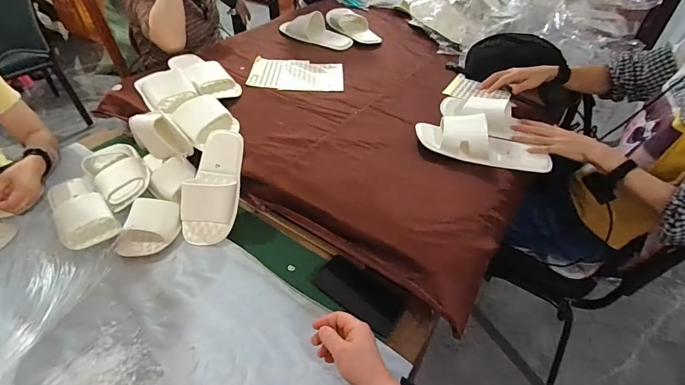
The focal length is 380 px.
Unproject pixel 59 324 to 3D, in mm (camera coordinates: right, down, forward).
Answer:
(-452, 211, 601)

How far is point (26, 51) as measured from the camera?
176.6 cm

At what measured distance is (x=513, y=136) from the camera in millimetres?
820

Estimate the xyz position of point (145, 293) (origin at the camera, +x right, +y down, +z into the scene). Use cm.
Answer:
(-34.0, 17.5, 65.1)

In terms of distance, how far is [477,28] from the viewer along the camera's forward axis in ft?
3.77

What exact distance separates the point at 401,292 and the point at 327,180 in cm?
24.7

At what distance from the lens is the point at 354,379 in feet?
1.55

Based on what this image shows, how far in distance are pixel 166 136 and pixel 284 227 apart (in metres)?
0.32

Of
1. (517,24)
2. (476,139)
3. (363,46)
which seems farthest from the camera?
(363,46)

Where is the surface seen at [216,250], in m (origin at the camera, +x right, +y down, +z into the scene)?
(-0.243, 0.111, 0.726)

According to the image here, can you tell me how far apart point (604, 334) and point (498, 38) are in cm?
102.3

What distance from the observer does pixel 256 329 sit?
2.020ft

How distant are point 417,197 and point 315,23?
2.615 feet

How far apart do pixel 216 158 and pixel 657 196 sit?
0.92 metres

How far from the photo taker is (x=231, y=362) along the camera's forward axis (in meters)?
0.58

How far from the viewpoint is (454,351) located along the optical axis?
4.225ft

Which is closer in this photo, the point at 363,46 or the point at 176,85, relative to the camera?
the point at 176,85

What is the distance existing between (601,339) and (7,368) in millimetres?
1540

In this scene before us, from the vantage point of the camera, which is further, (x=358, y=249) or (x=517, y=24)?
(x=517, y=24)

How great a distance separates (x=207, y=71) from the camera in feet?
3.17

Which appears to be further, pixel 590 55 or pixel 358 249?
pixel 590 55

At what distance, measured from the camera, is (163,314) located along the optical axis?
2.046 ft

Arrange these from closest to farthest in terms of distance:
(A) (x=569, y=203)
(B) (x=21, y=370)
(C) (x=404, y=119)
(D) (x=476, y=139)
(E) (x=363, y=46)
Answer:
(B) (x=21, y=370) → (D) (x=476, y=139) → (C) (x=404, y=119) → (A) (x=569, y=203) → (E) (x=363, y=46)
